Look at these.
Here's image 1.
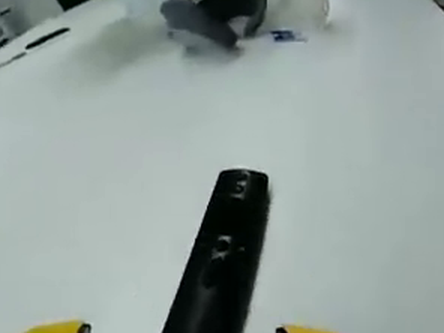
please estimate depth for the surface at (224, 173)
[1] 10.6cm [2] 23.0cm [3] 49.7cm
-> 2
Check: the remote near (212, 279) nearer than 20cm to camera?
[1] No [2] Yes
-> 2
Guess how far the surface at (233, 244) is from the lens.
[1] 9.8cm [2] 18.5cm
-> 2
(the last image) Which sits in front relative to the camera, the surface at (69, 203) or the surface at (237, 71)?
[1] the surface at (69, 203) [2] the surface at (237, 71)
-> 1
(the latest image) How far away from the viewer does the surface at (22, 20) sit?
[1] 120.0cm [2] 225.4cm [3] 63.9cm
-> 2
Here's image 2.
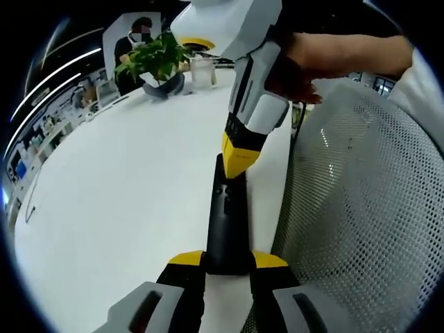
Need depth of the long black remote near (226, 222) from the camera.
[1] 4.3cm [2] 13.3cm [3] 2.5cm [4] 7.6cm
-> 2
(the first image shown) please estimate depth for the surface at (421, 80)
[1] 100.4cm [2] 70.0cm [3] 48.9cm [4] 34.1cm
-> 4
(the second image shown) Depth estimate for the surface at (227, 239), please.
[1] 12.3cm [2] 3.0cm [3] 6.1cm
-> 1
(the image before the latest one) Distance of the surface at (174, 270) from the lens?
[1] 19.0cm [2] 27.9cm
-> 1
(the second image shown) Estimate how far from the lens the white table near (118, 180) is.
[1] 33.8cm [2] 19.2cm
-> 2
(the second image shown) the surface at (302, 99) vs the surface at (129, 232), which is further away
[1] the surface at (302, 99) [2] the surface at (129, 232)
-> 2
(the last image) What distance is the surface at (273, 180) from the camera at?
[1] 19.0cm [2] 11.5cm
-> 1
